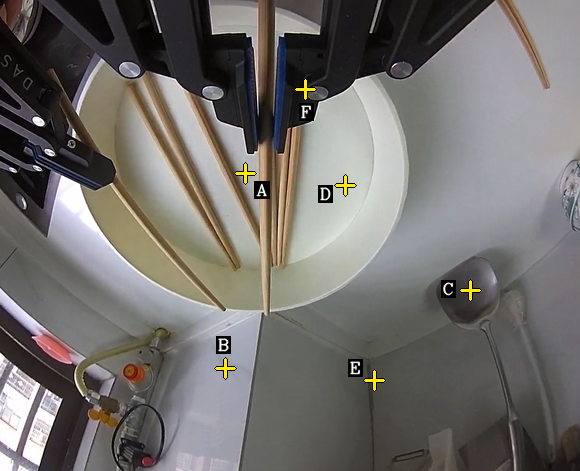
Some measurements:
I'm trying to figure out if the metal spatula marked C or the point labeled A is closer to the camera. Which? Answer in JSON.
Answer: {"answer": "point labeled A"}
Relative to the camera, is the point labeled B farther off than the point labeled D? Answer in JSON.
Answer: {"answer": true}
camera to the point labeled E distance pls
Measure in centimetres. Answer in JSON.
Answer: {"answer_cm": 43.5}
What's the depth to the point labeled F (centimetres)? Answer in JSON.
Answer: {"answer_cm": 7.4}
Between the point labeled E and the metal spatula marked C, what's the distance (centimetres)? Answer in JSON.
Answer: {"answer_cm": 24.4}
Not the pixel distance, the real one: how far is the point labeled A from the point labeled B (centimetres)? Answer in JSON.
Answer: {"answer_cm": 25.8}
